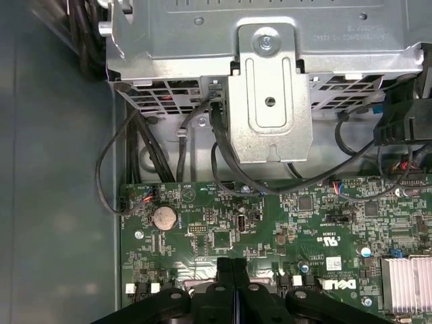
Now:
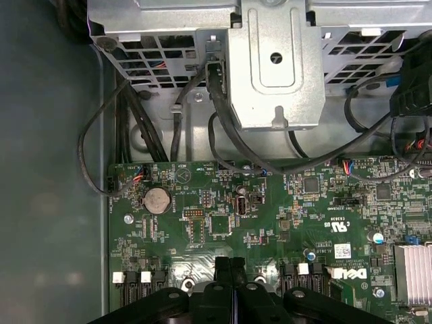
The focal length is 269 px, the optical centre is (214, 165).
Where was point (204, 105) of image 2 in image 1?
[207, 129]
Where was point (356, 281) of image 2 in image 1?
[345, 291]
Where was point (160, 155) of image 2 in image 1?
[167, 175]
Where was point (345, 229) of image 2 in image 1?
[336, 244]
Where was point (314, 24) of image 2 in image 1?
[303, 71]
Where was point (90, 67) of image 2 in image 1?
[104, 99]
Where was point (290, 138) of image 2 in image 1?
hidden
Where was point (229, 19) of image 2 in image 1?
[229, 67]
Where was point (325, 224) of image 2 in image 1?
[318, 239]
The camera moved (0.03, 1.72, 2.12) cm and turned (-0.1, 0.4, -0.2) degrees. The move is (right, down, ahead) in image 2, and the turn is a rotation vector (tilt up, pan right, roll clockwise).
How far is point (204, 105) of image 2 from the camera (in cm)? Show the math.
In image 1: (207, 129)
Lens distortion: small
With the camera's turn undone = (207, 129) rotated by (0.1, -0.4, 0.2) degrees = (205, 128)
Parallax in y = 128 - 105 = 23 px
Pixels from centre = 128 - 165 = -37 px
Depth = (focal length * move down - pixels from centre * move ahead) / parallax = (269 * 1.72 - (-37) * 2.12) / 23 = (462.68 - (-78.44)) / 23 = 541.12 / 23 = 23.5 cm
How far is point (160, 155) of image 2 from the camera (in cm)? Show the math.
In image 1: (167, 175)
Lens distortion: small
With the camera's turn undone = (167, 175) rotated by (0.1, -0.4, 0.2) degrees = (165, 174)
Parallax in y = 174 - 155 = 19 px
Pixels from centre = 174 - 165 = 9 px
Depth = (focal length * move down - pixels from centre * move ahead) / parallax = (269 * 1.72 - 9 * 2.12) / 19 = (462.68 - 19.08) / 19 = 443.6 / 19 = 23.3 cm
